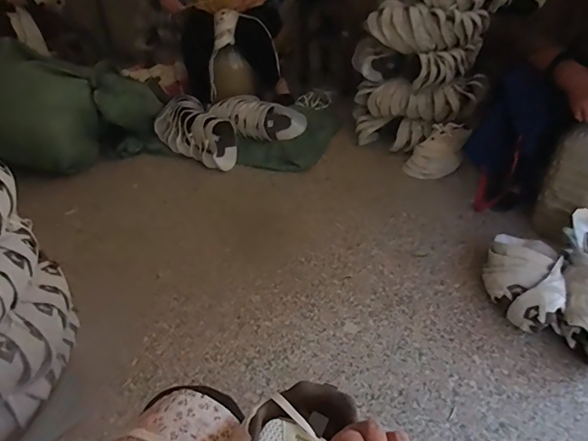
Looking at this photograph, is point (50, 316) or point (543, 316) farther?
point (543, 316)

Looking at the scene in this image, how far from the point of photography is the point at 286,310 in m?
1.099

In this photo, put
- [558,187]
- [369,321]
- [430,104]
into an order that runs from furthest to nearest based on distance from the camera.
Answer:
[430,104] → [558,187] → [369,321]

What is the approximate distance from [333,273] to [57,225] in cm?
88.9

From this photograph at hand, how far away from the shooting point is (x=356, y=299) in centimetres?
113.1

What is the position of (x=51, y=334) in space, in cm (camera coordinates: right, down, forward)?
(-47.8, 22.4, 85.7)

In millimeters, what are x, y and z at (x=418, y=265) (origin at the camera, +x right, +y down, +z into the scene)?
(351, 127, 1232)

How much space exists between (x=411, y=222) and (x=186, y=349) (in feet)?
2.613

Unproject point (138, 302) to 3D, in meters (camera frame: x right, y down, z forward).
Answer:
(-0.401, 0.211, 1.124)

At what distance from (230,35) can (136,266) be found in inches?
40.56

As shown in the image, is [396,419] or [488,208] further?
[488,208]

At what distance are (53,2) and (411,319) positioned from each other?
7.730 feet

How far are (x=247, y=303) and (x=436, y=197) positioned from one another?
2.563 ft

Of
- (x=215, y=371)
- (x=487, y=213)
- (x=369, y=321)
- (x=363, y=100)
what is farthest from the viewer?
(x=363, y=100)

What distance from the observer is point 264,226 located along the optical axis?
1390 mm

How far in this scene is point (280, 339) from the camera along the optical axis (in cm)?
102.9

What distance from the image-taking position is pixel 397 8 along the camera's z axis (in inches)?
62.43

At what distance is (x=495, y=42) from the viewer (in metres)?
2.001

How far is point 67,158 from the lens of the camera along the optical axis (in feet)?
5.105

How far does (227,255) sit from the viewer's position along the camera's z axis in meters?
1.285

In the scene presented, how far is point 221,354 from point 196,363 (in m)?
0.060

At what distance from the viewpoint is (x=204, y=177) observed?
5.413ft

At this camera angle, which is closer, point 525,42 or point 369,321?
point 369,321
